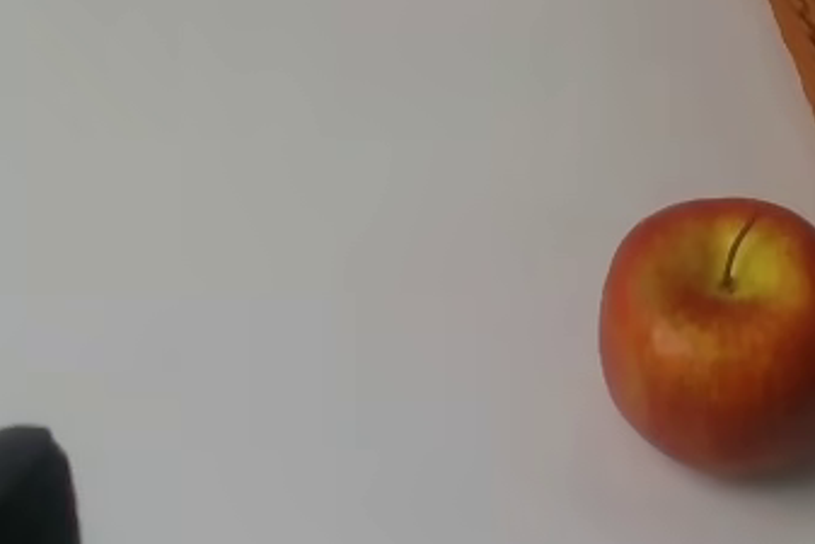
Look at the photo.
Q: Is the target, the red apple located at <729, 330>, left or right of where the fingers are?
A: right
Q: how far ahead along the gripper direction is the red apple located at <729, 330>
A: 10.1in
